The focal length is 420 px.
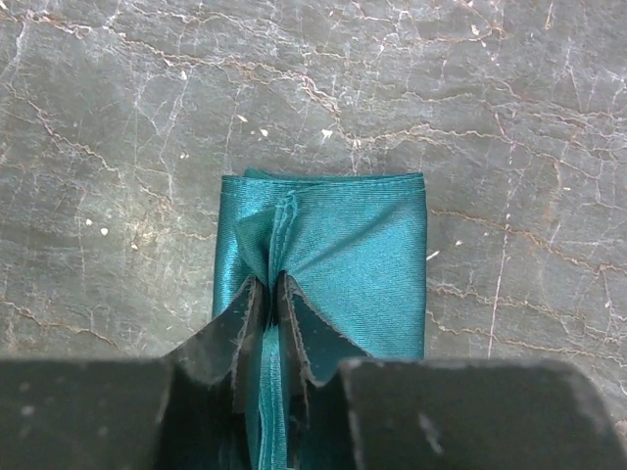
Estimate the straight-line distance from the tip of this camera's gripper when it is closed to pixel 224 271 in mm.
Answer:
29

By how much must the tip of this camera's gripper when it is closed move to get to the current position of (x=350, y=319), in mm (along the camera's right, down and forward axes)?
(30, 18, 32)

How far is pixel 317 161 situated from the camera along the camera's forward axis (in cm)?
17.8

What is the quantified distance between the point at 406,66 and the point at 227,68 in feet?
0.248

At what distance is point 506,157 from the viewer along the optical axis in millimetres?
189

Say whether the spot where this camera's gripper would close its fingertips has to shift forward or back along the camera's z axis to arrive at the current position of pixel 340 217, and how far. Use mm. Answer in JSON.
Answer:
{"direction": "forward", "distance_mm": 30}

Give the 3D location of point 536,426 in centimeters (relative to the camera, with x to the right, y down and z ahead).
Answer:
(1.6, 1.4, 3.3)

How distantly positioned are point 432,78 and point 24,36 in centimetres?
17.1

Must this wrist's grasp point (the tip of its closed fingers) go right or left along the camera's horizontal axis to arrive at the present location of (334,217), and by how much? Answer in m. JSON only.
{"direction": "right", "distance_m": 0.024}

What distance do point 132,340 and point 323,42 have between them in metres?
0.147

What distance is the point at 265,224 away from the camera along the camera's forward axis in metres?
0.171

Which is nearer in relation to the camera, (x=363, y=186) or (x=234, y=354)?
(x=234, y=354)

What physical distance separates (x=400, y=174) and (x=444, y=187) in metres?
0.020

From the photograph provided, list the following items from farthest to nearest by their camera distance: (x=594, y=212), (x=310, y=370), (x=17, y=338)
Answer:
(x=594, y=212), (x=17, y=338), (x=310, y=370)

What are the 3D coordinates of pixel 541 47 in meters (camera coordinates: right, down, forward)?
(0.098, -0.081, 0.192)

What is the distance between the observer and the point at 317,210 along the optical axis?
177 mm

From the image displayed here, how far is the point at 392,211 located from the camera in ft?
0.595

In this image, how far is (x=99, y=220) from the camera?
0.545ft

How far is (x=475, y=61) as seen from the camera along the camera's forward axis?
7.40 inches

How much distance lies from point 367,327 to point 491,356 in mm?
55

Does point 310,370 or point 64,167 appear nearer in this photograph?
point 310,370

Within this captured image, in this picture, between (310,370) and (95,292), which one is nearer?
(310,370)

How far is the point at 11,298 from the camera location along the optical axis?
0.528 ft

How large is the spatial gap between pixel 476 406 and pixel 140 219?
16.0 cm

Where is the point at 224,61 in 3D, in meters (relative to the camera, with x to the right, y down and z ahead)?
(-0.037, -0.072, 0.174)

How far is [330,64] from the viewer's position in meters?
0.180

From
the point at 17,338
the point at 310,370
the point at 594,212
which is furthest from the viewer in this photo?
the point at 594,212
